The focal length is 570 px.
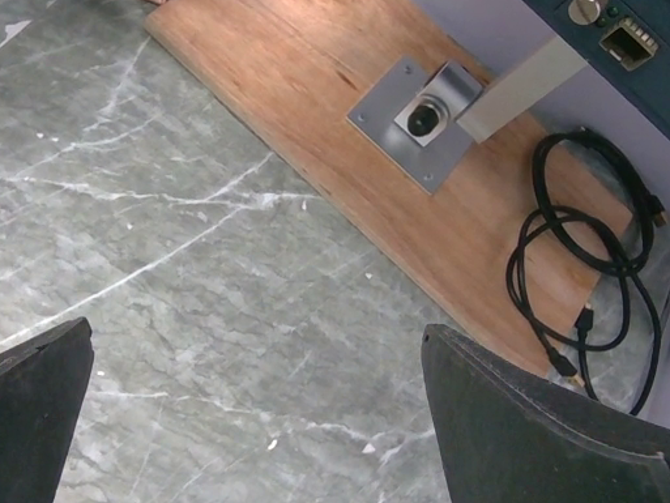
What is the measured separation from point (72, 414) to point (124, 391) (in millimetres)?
257

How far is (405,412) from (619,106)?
0.364 metres

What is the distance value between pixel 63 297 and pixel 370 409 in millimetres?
239

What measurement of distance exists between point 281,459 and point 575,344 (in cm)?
26.9

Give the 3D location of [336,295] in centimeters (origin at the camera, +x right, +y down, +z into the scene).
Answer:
(0.0, 3.5, 45.1)

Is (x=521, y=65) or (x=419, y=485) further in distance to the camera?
(x=419, y=485)

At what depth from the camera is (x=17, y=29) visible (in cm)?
41.3

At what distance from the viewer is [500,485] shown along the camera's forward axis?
10.0 cm

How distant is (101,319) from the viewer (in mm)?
376

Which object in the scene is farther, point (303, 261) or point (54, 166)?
point (303, 261)

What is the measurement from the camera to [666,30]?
0.631 feet

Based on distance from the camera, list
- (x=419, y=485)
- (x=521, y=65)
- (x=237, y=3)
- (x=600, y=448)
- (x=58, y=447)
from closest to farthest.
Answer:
(x=600, y=448), (x=58, y=447), (x=521, y=65), (x=419, y=485), (x=237, y=3)

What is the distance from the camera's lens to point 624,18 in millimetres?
196

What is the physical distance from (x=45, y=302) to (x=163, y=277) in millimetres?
82

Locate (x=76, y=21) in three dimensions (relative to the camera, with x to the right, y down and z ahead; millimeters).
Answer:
(-206, -184, 434)

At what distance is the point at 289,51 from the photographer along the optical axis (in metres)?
0.487

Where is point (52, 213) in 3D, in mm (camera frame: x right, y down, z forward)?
(-201, -27, 384)

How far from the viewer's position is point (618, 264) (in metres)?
0.547

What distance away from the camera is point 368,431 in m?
0.429

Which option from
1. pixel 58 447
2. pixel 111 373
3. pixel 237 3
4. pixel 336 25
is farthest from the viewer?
pixel 336 25

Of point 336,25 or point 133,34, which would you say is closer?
point 133,34

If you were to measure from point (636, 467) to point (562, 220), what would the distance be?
498mm

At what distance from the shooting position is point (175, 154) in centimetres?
43.3
